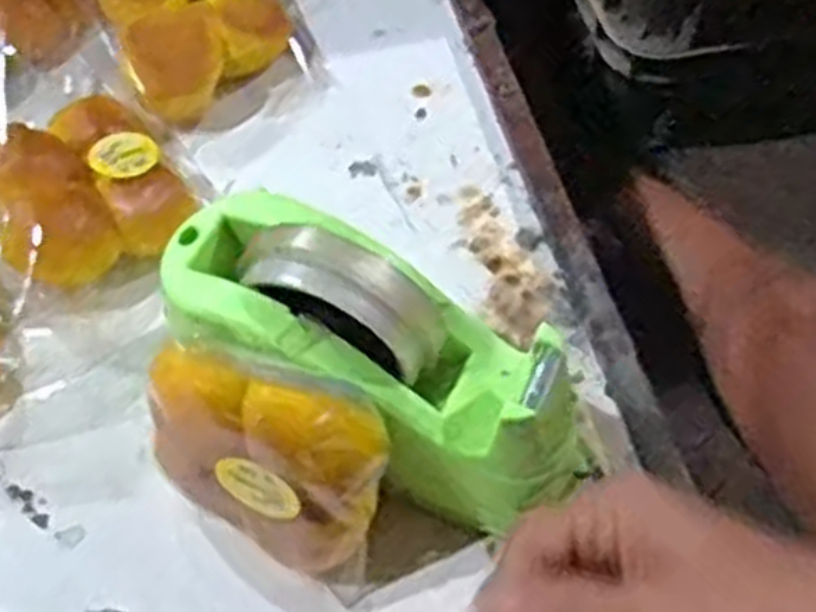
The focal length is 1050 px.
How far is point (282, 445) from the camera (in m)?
0.429
